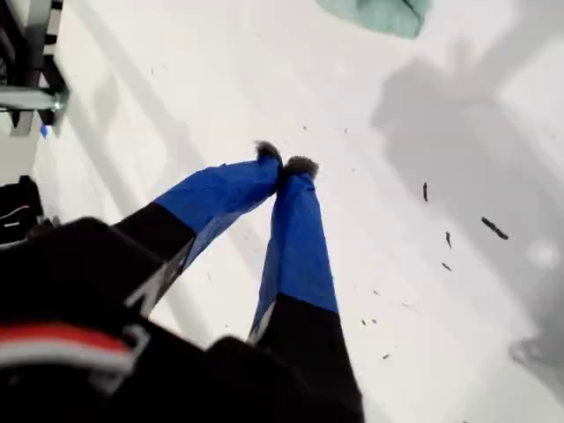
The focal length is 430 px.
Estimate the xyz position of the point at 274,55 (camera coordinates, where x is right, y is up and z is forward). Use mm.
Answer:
(-4, 116, 323)

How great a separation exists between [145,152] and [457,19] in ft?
1.240

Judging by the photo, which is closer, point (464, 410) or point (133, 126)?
point (464, 410)

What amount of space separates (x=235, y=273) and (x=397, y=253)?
0.633ft

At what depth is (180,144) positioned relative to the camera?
17.65 inches

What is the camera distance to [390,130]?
262 millimetres

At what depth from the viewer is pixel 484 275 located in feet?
0.774

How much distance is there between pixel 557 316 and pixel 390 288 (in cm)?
9.3

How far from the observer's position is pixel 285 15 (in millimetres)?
307

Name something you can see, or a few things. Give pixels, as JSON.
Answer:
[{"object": "shirt", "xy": [379, 13]}]

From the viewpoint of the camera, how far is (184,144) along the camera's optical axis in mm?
442

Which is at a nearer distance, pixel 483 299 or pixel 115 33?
pixel 483 299

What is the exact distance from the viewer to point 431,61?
0.236 metres

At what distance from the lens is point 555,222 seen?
207 millimetres

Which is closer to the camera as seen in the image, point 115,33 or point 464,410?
point 464,410

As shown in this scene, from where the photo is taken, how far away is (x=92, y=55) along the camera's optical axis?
563 millimetres

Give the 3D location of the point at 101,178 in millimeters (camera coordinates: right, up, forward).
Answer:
(-251, 47, 614)
